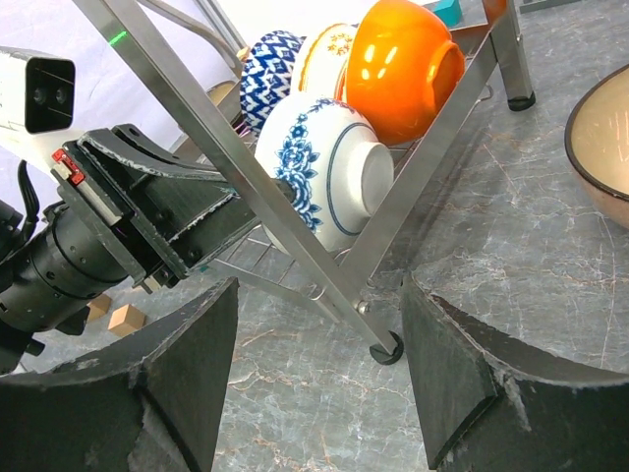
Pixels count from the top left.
Question: Fill the blank with left or right so the sentence is incorrect for the camera view: 'The gripper is not to the ___ of the rack bar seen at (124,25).'
Answer: Right

Question: Gust hitting the rack bar on its outward-facing side: would it move left or right in the photo?
Answer: Right

